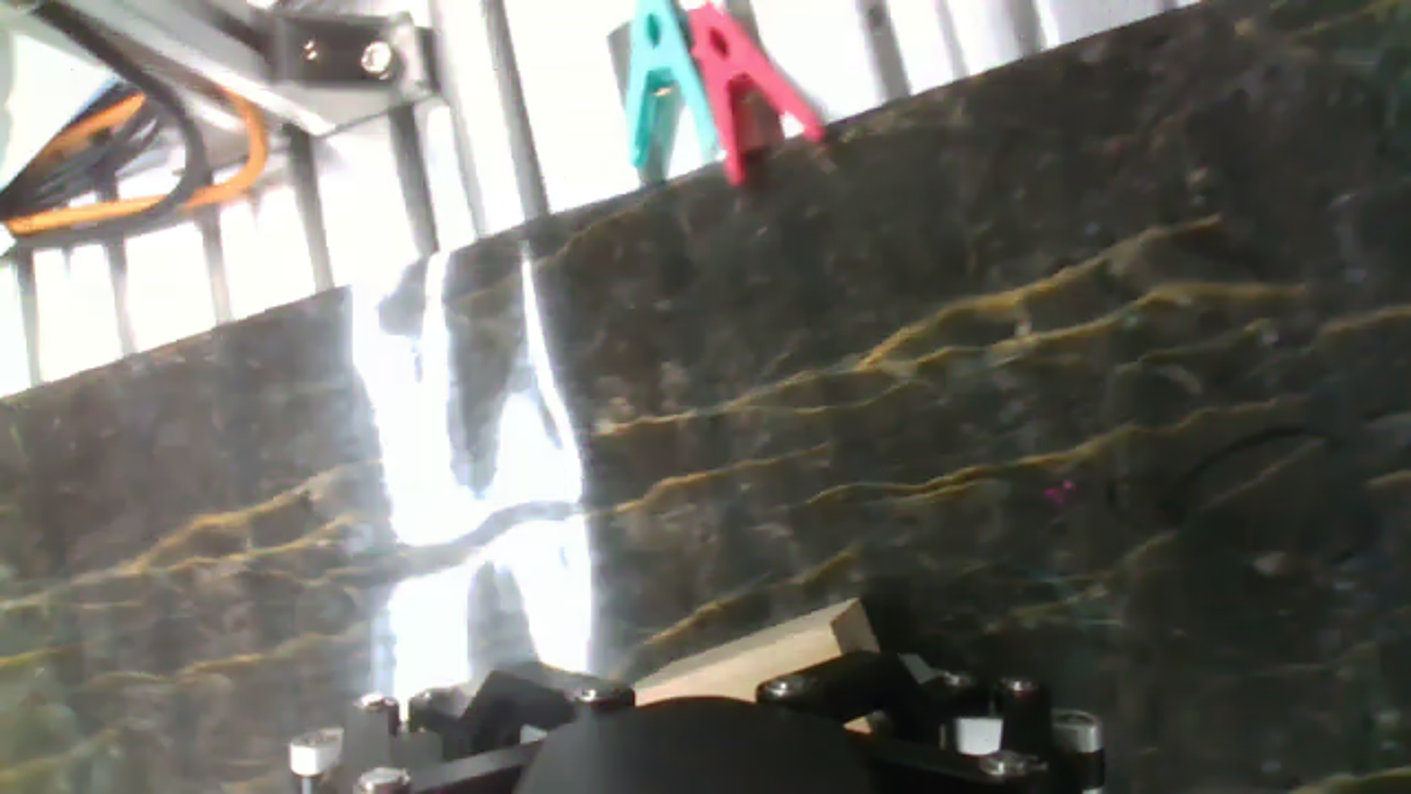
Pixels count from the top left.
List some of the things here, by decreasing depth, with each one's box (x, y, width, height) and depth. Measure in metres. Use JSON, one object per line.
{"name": "teal clothespin", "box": [626, 0, 91, 168], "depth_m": 0.305}
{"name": "red clothespin", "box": [688, 4, 137, 181], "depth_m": 0.299}

